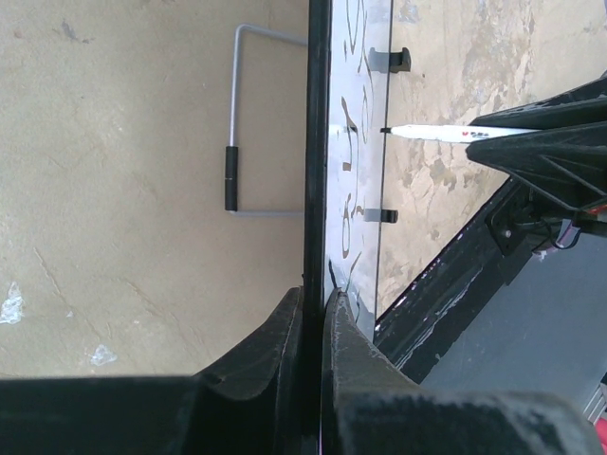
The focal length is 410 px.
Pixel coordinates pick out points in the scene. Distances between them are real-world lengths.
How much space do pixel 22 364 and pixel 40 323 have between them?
0.100 feet

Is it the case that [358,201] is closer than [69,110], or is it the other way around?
[358,201]

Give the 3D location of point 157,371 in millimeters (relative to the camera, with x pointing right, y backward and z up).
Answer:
(-120, -347, -119)

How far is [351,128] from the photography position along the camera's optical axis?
5.74 inches

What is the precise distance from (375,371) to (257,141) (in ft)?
0.984

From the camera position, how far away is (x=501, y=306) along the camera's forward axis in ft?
1.795

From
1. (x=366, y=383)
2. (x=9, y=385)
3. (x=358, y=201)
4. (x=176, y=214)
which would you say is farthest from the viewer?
(x=176, y=214)

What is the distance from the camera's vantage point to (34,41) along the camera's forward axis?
277 millimetres

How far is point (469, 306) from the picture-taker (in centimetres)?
51.4

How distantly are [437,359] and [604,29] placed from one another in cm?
55.2

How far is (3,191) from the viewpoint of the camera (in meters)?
0.283

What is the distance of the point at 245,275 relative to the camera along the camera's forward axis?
36.9 centimetres

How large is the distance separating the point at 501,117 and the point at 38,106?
29.2cm

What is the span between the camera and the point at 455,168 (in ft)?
1.546

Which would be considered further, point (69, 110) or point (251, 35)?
point (251, 35)

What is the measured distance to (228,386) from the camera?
68 mm

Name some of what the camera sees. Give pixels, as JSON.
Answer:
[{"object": "wire stand", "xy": [233, 123]}]

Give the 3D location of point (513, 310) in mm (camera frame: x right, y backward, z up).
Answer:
(305, -564, -120)
